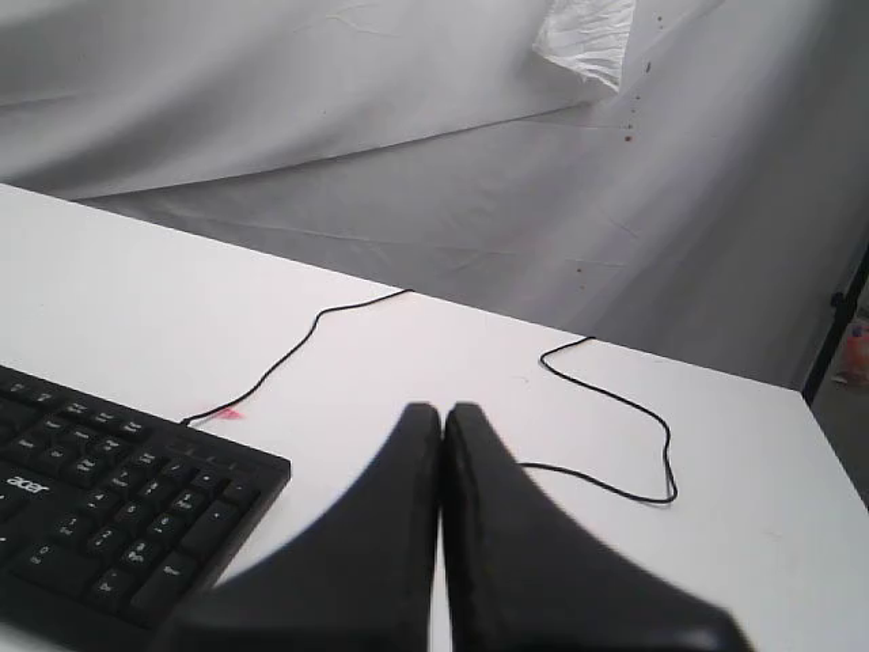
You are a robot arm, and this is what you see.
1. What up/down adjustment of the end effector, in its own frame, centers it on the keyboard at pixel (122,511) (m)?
down by 0.147
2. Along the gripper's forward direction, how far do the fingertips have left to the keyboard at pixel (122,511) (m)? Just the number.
0.184
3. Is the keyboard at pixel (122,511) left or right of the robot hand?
left
